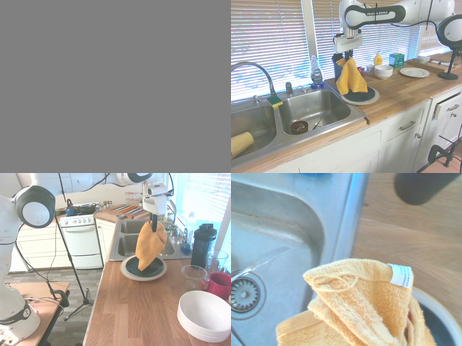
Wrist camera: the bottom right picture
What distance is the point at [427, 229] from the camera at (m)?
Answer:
0.372 meters.
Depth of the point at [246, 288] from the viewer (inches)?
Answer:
13.6 inches.
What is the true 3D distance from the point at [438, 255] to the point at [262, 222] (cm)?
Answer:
29.7 centimeters.
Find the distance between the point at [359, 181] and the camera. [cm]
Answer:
36.6 centimeters.
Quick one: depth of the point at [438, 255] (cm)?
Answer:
36.8 centimeters.
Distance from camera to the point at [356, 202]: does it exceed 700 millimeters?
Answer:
Nope.
